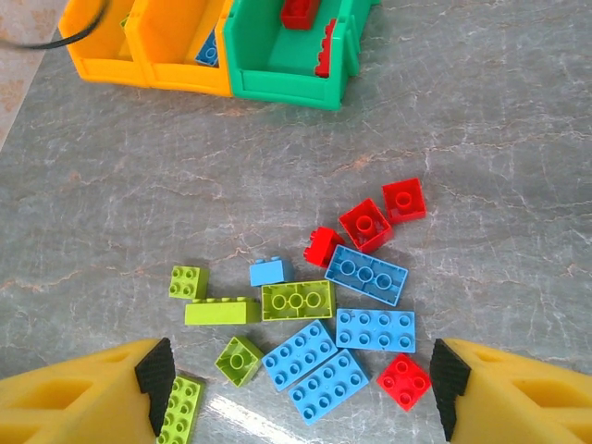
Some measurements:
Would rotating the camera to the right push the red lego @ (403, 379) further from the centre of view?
no
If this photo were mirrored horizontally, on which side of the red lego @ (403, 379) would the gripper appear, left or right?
right
